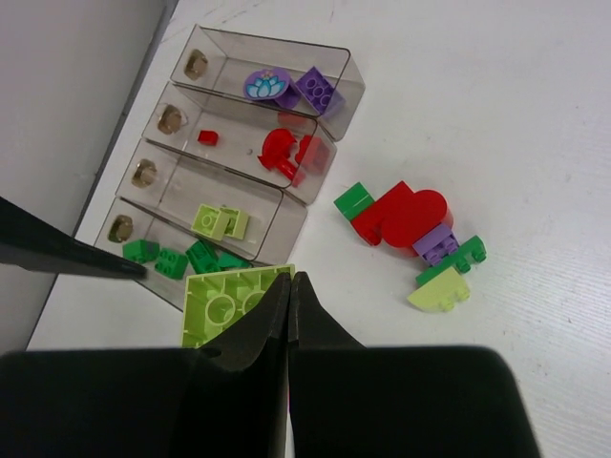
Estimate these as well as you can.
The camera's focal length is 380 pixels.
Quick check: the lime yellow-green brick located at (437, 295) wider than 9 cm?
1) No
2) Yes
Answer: 1
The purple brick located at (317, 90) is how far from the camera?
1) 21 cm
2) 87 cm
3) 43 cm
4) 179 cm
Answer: 3
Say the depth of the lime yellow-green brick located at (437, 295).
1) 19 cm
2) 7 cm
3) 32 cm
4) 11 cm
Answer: 3
